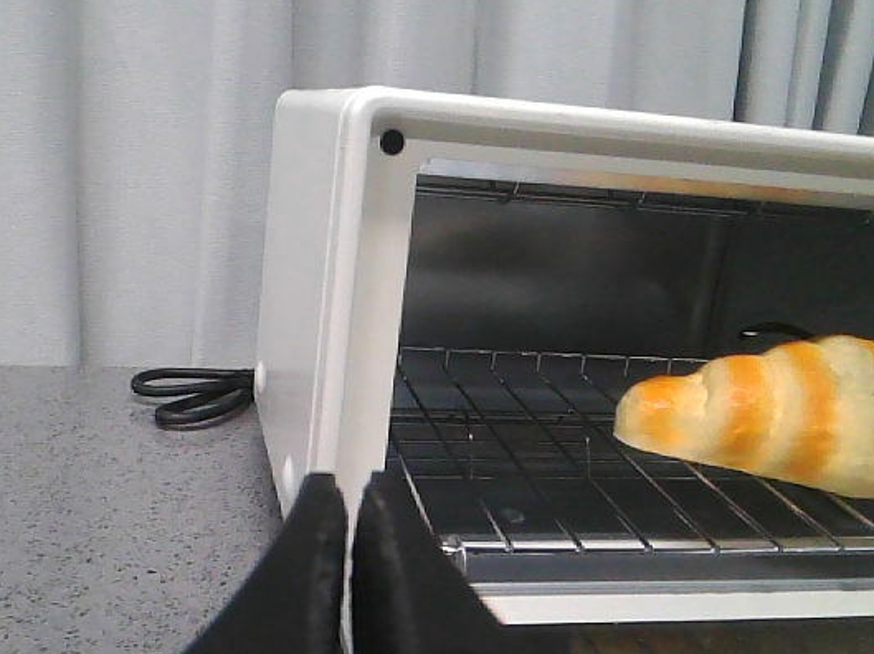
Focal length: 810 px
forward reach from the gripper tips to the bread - 160mm
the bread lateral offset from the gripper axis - 158mm right
